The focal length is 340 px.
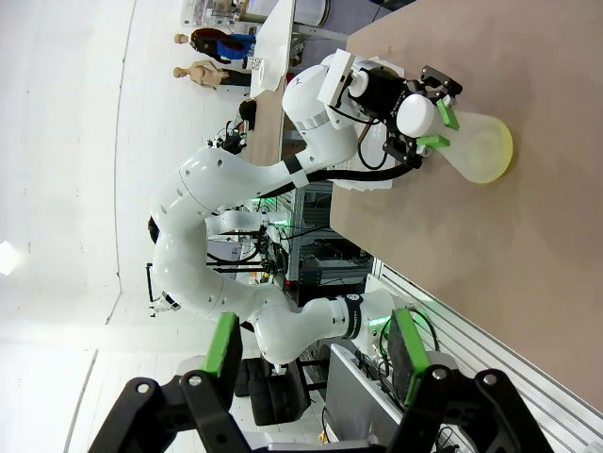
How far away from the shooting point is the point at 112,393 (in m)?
2.470

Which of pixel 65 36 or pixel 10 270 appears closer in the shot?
pixel 65 36

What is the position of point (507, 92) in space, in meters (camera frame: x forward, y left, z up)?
(0.413, -0.303, 0.209)

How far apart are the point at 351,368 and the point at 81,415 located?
251.0cm

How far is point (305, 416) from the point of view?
8.633 feet

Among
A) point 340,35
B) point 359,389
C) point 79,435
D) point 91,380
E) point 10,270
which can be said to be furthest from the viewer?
point 10,270

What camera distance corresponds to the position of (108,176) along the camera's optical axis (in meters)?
3.525

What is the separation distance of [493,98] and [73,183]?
167.05 inches

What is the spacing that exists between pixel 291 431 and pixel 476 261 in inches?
100.32

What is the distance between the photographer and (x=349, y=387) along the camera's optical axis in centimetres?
104.7

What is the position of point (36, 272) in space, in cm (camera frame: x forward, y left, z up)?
(346.7, 348.2, -51.0)

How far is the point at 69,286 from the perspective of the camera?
367.4 centimetres

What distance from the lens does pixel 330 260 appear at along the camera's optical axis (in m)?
2.419

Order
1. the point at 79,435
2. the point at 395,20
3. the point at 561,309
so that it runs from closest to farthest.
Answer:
the point at 561,309 < the point at 395,20 < the point at 79,435

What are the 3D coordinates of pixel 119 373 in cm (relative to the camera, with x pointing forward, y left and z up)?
(272.6, 174.7, -132.9)

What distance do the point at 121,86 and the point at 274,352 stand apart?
3741 mm

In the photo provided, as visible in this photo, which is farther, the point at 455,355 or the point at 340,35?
the point at 340,35

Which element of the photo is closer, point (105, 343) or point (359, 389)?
point (359, 389)

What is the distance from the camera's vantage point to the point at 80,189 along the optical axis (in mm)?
3441

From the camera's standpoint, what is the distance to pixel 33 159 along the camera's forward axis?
10.207 feet

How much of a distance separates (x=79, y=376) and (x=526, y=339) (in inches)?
136.41

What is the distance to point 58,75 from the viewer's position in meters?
2.927

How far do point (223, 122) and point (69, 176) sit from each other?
6.552 ft
